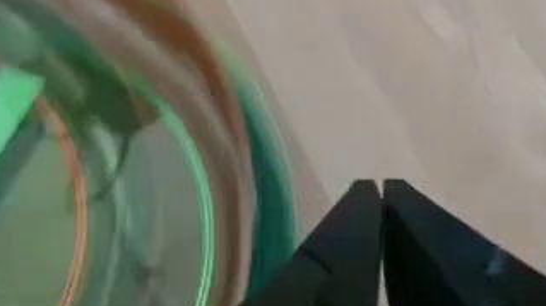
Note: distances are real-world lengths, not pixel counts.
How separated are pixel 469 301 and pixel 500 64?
0.231 metres

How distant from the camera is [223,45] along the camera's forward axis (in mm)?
230

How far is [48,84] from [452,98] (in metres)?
0.169

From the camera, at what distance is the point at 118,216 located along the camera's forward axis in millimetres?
148

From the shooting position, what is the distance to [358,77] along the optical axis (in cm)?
24.0

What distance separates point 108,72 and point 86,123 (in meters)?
0.015

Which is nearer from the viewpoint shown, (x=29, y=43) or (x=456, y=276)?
(x=456, y=276)

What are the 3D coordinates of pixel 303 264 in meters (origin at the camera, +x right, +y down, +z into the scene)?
(0.004, 0.014, 0.073)

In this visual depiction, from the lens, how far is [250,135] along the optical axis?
157 millimetres

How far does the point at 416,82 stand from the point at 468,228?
17.3 cm

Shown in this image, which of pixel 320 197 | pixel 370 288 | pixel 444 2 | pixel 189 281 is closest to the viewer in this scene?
pixel 370 288

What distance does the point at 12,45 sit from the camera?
0.158 metres

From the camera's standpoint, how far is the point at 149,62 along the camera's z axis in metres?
0.158

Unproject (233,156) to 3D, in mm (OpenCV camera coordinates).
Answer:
(-10, 1, 152)

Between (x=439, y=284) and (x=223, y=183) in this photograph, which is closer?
(x=439, y=284)

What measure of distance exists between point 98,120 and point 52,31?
0.029 m

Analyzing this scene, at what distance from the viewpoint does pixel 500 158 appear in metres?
0.240

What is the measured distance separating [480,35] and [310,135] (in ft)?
0.376

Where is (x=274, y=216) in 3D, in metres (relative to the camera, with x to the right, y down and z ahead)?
(0.001, 0.017, 0.153)

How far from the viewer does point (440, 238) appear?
0.259 ft

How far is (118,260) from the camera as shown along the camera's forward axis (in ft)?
0.473

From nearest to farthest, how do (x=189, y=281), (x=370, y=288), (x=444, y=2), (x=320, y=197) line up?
1. (x=370, y=288)
2. (x=189, y=281)
3. (x=320, y=197)
4. (x=444, y=2)

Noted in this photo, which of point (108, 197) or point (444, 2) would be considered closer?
point (108, 197)
